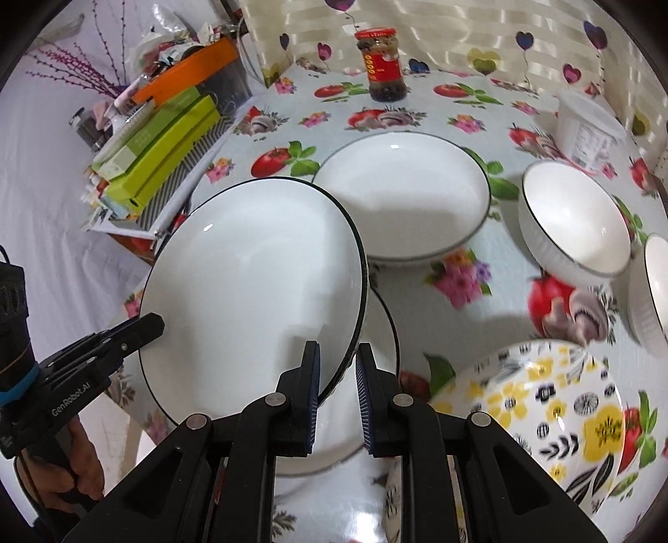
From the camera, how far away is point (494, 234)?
7.95 inches

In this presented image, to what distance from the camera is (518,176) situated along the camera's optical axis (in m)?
0.22

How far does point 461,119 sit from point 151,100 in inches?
21.49

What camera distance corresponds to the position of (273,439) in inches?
2.54

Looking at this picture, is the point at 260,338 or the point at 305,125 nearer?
the point at 260,338

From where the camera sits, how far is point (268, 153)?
357mm

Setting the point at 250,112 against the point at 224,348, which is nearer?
the point at 224,348

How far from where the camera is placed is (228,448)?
0.06m

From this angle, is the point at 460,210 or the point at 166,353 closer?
the point at 166,353

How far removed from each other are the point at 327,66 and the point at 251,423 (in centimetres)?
66.5

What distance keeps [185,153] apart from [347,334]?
1.650ft

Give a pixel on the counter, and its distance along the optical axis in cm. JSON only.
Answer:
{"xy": [417, 121], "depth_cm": 30.2}

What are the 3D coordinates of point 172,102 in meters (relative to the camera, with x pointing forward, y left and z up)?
(0.338, 0.321, 0.362)

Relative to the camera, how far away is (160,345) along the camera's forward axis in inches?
6.21

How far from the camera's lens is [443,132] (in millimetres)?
280

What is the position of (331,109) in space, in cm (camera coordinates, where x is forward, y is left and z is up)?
(37.7, 0.3, 30.6)

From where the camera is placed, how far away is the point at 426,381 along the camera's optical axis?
0.17m

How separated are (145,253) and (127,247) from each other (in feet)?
0.42
